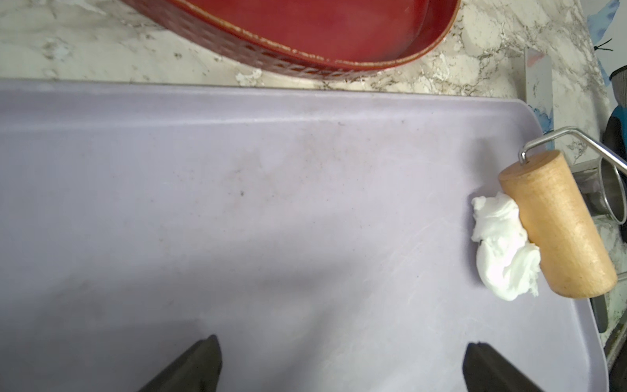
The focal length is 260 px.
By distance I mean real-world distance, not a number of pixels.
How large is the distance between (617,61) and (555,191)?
0.57 metres

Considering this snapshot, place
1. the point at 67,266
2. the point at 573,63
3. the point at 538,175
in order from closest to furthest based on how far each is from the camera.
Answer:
the point at 67,266 → the point at 538,175 → the point at 573,63

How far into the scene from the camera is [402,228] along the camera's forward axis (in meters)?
0.15

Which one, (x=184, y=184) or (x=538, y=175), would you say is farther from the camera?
(x=538, y=175)

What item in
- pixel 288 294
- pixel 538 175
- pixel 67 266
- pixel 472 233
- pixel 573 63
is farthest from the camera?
pixel 573 63

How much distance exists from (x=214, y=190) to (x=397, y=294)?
0.352 feet

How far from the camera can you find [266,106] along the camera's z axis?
12.9cm

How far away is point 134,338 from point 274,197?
6.8cm

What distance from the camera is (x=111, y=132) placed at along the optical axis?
0.338ft

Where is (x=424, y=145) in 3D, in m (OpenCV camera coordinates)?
(0.077, -0.032, 0.176)

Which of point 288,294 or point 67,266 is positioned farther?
point 288,294

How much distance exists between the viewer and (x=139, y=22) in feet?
0.38

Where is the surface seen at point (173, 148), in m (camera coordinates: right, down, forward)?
(-0.054, -0.017, 0.110)

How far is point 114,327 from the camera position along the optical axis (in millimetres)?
93

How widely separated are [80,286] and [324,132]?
0.11m

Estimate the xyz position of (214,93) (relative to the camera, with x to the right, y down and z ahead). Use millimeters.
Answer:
(-40, -40, 116)

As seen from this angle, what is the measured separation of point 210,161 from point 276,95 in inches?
1.67

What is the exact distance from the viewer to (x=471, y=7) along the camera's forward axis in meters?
0.25

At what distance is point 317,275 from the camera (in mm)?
126

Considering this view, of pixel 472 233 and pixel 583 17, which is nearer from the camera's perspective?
pixel 472 233

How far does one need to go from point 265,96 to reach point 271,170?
3.2 centimetres

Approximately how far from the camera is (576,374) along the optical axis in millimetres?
210

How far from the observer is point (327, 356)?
120 mm
